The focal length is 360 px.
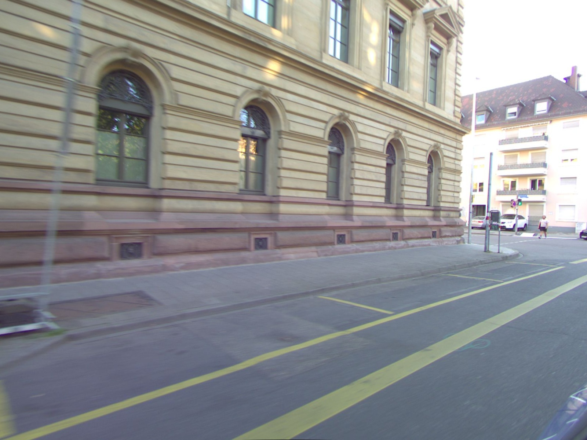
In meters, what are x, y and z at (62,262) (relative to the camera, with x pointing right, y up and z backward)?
(-4.22, -0.75, -6.62)

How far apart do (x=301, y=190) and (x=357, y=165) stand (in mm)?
2918

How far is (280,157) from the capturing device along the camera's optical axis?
34.1 ft

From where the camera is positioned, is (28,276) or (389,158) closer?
(28,276)

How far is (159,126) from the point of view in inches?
324

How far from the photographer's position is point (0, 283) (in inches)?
232

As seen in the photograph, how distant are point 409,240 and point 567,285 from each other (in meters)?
6.98

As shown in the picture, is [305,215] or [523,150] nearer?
[305,215]

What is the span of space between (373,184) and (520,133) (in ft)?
113

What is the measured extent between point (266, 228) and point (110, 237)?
4.00 meters

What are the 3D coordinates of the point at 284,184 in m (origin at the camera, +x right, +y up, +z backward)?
(-0.27, 0.98, -10.46)

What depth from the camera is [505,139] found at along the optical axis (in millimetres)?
39608

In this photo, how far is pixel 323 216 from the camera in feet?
37.9

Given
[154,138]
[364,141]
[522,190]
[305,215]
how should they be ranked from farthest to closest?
[522,190] → [364,141] → [305,215] → [154,138]

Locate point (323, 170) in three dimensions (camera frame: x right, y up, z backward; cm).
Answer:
(96, 151, -1158)

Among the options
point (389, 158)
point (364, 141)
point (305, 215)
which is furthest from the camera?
point (389, 158)

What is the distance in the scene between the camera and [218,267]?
8548mm

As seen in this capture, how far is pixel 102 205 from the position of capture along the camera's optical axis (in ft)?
24.4

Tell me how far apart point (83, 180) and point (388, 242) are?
34.5ft

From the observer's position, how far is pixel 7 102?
6.08 m

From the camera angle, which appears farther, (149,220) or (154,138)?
(154,138)

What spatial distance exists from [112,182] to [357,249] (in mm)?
7931

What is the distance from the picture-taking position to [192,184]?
8.48m
